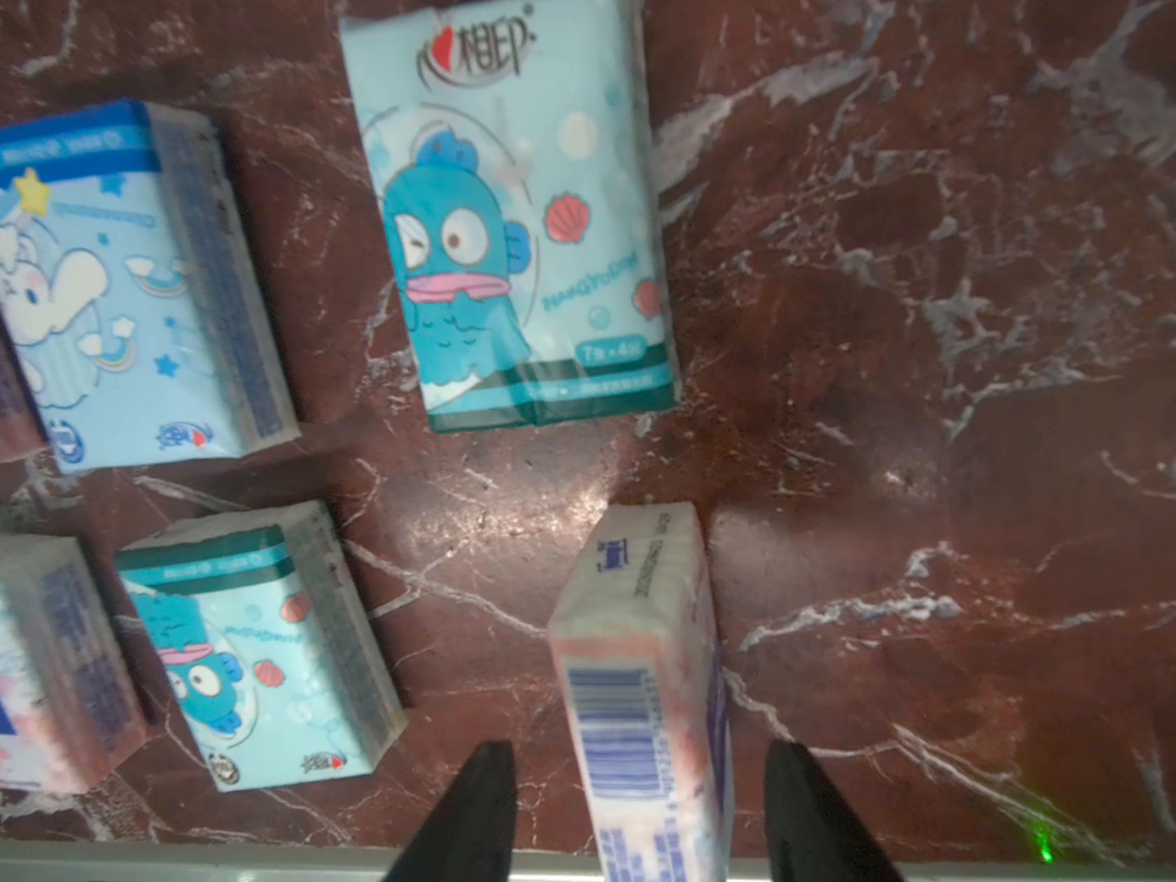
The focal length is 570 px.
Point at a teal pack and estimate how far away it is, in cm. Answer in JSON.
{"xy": [501, 89], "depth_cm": 10.0}
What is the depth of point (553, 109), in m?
0.100
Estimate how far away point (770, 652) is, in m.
0.160
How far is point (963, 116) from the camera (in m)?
0.117
